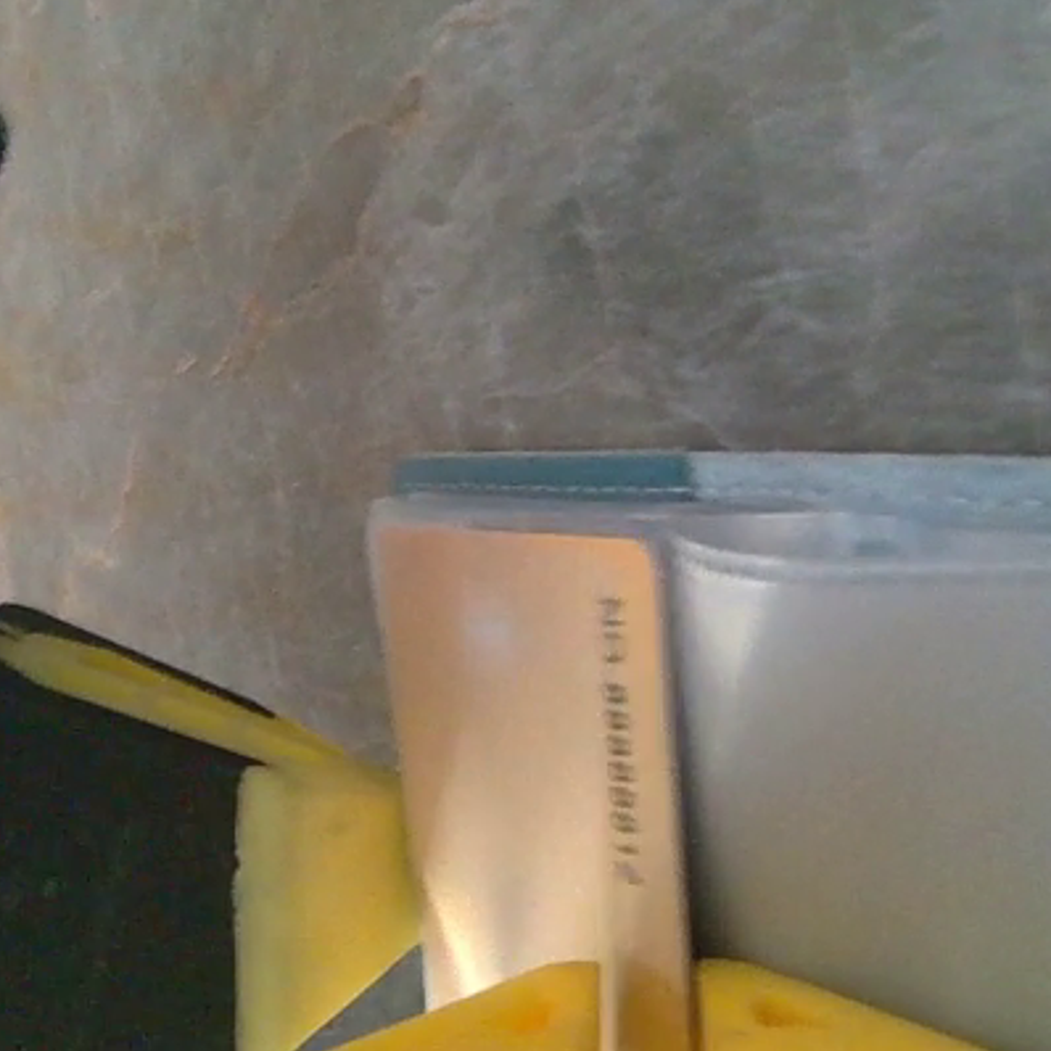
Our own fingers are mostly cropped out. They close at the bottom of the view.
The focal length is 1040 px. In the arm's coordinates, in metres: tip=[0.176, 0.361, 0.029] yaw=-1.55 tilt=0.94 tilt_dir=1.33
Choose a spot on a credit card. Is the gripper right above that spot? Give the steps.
Credit card: at (521, 761)
Where the gripper would land: (653, 1008)
Offset right in the image ≈ -0.022 m
Offset up in the image ≈ 0.017 m
Image right, in the arm's axes = (cos(yaw), sin(yaw)) = (cos(-1.55), sin(-1.55)) = (0.021, -1.000)
Image up, in the arm's axes = (-sin(yaw), cos(yaw)) = (1.000, 0.021)
Move = offset right × image right + offset up × image up = -0.022 × (0.021, -1.000) + 0.017 × (1.000, 0.021) = (0.017, 0.022) m
New position = tip + move = (0.176, 0.361) + (0.017, 0.022) = (0.193, 0.383) m
Length of the move = √(0.017² + 0.022²) = 0.028 m
Lined up (within 0.02 m)? 0.028 ≥ 0.02, so no
